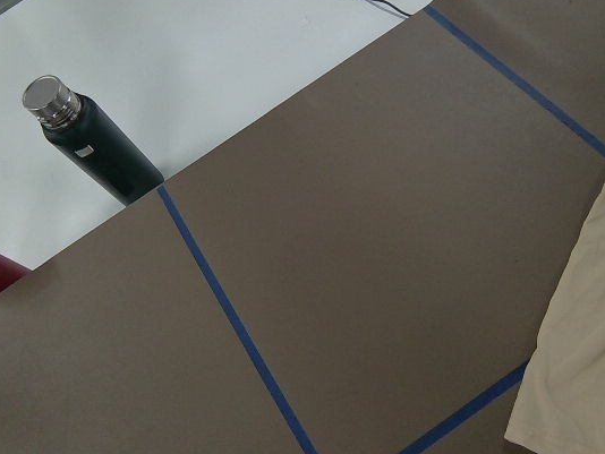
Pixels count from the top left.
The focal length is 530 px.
The sleeve at (604, 334) has a depth from the camera of 17.8 inches.
The black bottle at (100, 152) has a depth from the camera of 25.0 inches.
The distance from the sleeve at (604, 334) to the black bottle at (100, 152) is 22.2 inches.
The straight-line distance between the spot at pixel (429, 267) and the spot at pixel (66, 100) is 17.3 inches.
The camera sees the spot at pixel (81, 103) at a depth of 24.0 inches.
As for the spot at pixel (569, 332) and the spot at pixel (66, 100), the farther away is the spot at pixel (66, 100).
The z-distance from the camera to the spot at pixel (93, 403) is 21.2 inches.
Measured from the camera, the closer of the spot at pixel (383, 151) and the spot at pixel (180, 443) is the spot at pixel (180, 443).
